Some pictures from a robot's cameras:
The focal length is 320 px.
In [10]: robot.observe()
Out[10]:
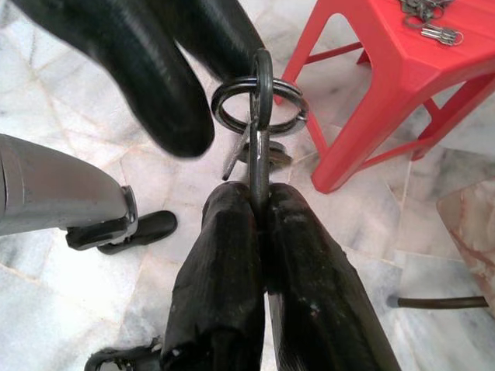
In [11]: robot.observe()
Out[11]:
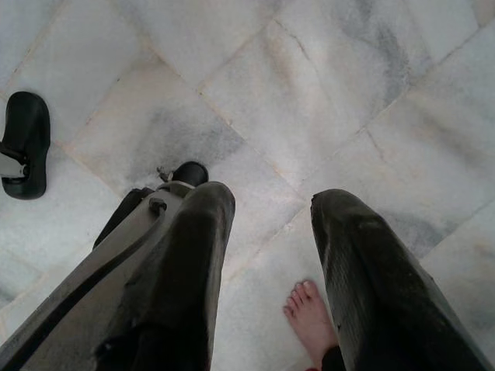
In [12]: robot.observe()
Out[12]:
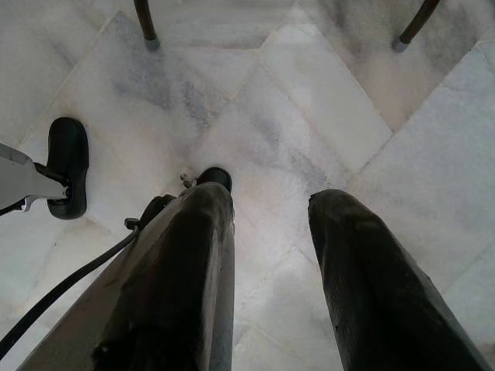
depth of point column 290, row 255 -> 67.6 centimetres.
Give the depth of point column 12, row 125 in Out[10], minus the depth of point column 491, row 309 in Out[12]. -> 14.4 centimetres.
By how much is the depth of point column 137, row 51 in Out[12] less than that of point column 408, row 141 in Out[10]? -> 29.9 centimetres.
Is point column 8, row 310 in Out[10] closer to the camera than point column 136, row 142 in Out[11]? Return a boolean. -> False
